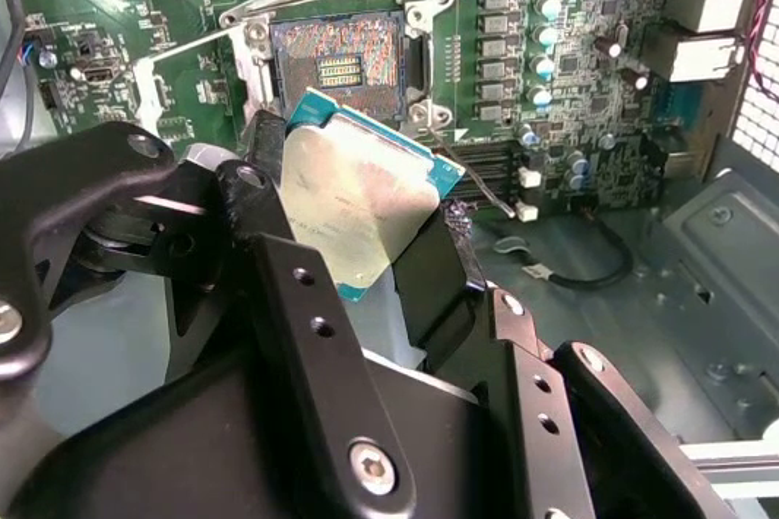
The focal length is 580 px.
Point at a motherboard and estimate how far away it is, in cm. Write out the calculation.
Pixel: (529, 21)
Opposite edges: (32, 46), (741, 46)
Size in pixels = 741 − 32 = 709 px
Actual size ≈ 30.2 cm
Depth = focal length × actual size ÷ size in pixels = 580 × 30.2 ÷ 709 = 24.7 cm
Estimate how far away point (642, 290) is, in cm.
25.7
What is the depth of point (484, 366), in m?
0.10
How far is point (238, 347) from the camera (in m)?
0.08
